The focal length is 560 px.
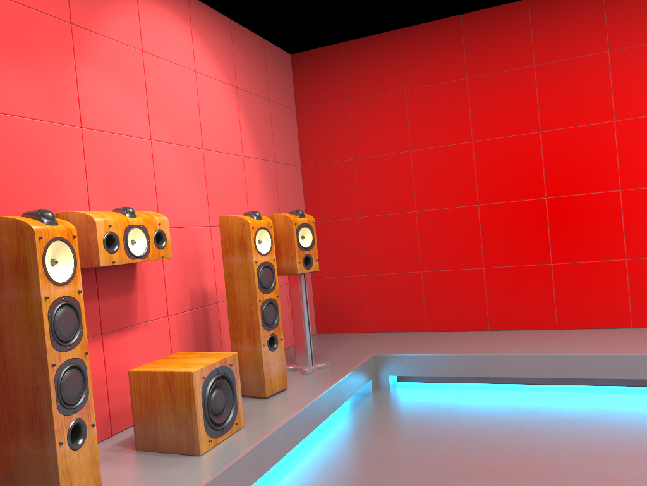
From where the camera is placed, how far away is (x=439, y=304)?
15.0 feet

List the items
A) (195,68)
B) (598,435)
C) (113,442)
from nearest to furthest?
1. (113,442)
2. (598,435)
3. (195,68)

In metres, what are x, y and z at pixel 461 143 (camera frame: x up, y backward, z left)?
(0.78, -4.45, -1.10)

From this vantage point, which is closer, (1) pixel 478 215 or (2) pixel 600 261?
(2) pixel 600 261

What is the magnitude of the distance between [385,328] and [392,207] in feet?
3.37

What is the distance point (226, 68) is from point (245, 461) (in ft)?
8.88

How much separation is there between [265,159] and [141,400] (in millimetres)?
2374

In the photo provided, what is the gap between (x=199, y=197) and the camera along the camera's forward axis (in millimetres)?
3547

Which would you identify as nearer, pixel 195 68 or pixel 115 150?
pixel 115 150

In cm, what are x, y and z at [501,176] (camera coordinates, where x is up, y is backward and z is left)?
(52, -434, -138)

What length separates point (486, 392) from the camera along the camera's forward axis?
3.68m

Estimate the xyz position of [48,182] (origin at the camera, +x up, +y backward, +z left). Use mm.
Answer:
(269, -2500, 1225)

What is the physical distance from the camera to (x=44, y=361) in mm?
1763

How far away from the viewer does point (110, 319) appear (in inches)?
109

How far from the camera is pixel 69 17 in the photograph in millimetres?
2687

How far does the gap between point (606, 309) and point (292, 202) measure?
2567 millimetres

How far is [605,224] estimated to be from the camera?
13.4ft

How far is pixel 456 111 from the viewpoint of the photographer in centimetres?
445

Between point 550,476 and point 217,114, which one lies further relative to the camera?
point 217,114

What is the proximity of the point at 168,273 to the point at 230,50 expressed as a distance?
1773mm

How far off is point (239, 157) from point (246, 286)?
1.25 metres

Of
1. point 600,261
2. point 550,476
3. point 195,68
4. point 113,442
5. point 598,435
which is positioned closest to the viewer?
point 550,476

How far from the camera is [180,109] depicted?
3432mm
